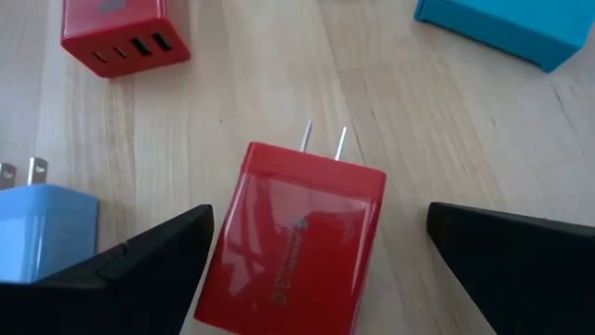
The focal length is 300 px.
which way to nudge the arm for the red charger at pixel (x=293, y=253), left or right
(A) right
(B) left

(B) left

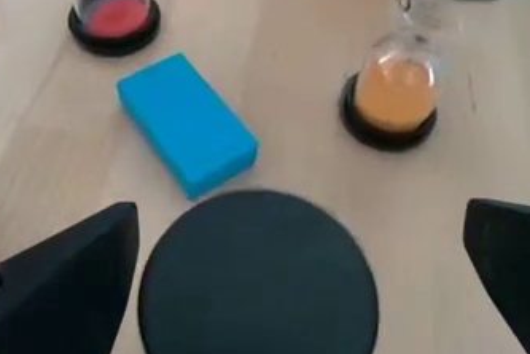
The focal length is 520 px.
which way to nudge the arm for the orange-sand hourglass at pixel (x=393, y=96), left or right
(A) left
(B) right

(B) right

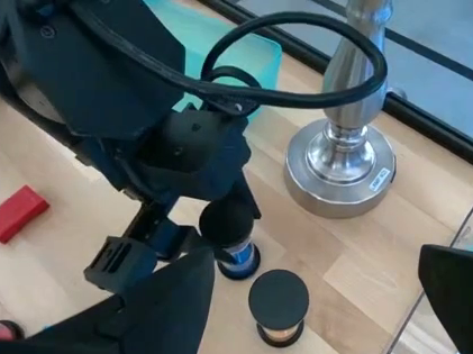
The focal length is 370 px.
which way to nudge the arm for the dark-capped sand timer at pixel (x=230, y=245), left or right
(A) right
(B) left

(B) left

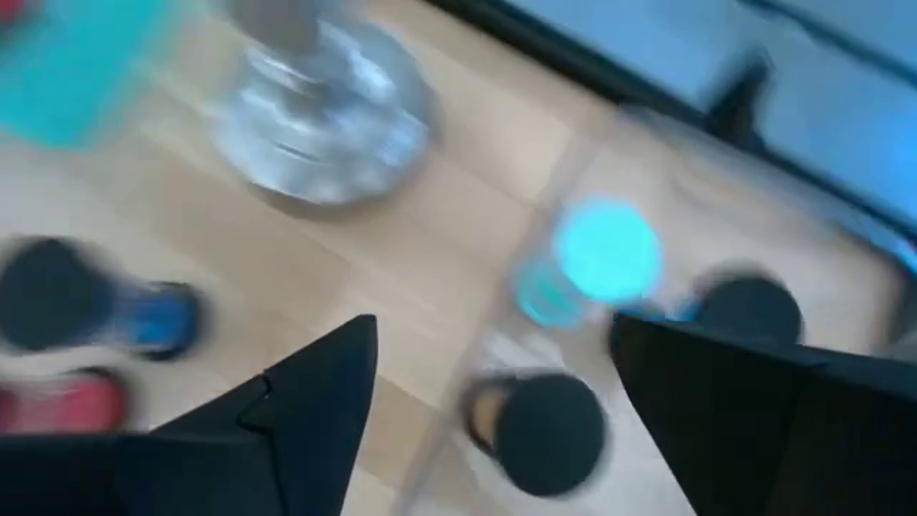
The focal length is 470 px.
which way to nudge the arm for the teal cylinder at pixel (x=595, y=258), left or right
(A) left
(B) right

(B) right

